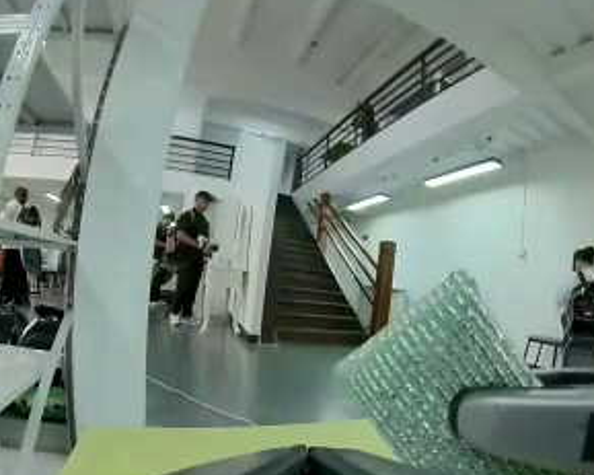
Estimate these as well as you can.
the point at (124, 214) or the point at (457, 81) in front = point at (124, 214)
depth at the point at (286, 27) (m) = 5.6
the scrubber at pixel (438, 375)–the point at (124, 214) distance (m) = 1.0
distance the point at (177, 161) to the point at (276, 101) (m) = 2.4
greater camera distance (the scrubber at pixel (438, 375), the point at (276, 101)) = point at (276, 101)
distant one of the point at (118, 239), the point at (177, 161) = point at (177, 161)
